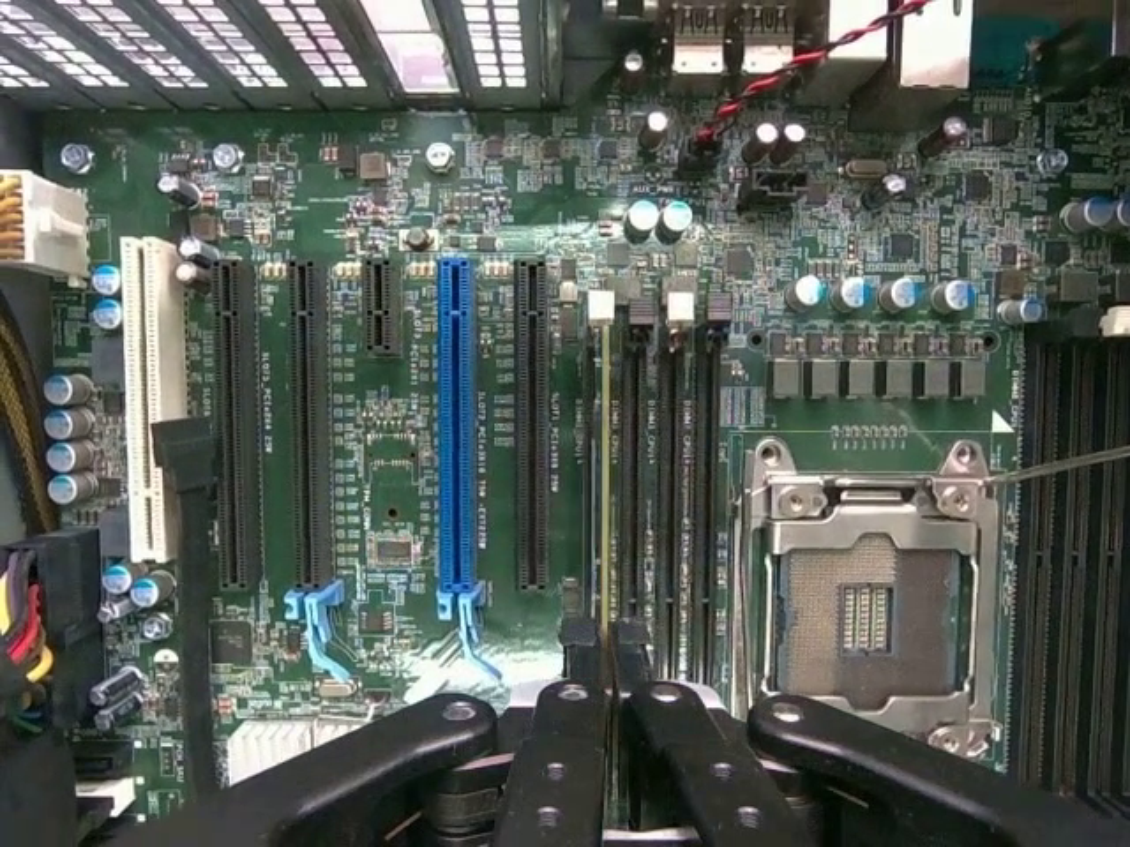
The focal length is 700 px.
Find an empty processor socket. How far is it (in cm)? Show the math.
Position in the image: (866, 609)
Opposite edges: (767, 597), (996, 597)
Apparent size = 996 - 767 = 229 px
Physical size ~ 6.7 cm
Depth = focal length * physical size / apparent size = 700 * 6.7 / 229 = 20.5 cm
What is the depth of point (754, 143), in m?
0.184
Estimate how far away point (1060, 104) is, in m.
0.194
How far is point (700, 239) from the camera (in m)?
0.195
